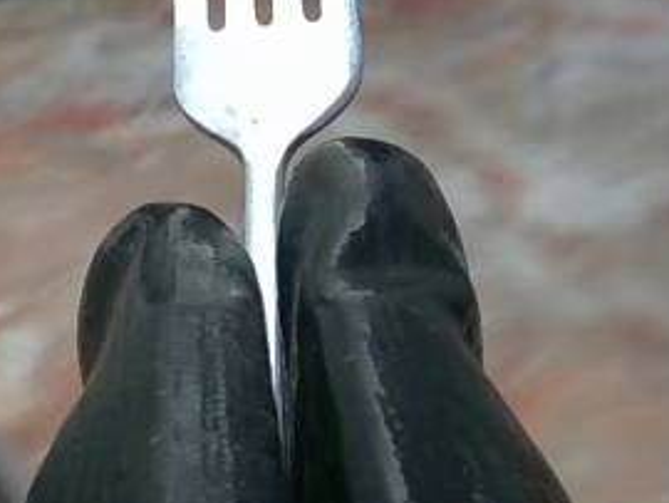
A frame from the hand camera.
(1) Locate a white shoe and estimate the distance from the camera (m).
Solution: not found
(2) Give the depth of the fork relative to the camera.
Solution: about 0.114 m
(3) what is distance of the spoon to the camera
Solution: no spoon in view
